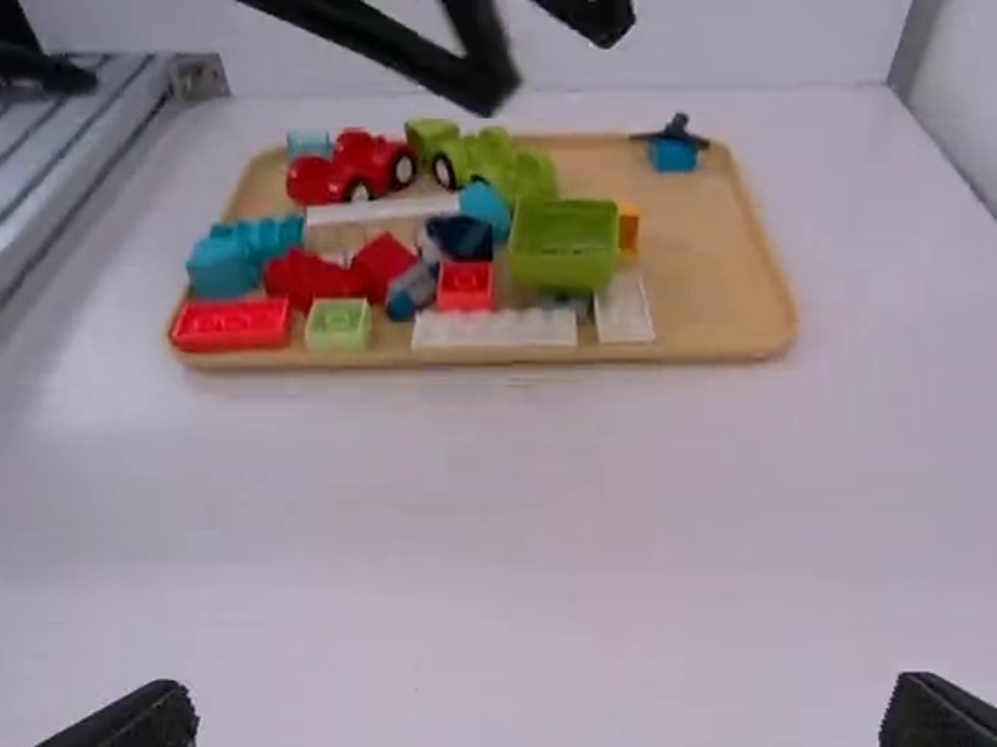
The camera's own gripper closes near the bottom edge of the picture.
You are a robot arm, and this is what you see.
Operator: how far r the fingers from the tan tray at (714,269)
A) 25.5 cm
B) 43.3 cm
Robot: B
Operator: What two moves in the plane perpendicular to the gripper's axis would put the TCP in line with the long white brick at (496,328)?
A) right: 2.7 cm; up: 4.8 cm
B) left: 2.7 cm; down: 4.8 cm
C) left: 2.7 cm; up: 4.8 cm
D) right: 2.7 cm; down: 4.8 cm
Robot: B
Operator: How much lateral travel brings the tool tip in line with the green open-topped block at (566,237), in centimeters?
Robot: right: 1.5 cm
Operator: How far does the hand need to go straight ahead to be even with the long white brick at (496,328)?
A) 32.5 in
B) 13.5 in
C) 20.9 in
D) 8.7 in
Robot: B
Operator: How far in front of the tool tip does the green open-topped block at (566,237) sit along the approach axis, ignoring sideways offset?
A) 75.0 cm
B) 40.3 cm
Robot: B
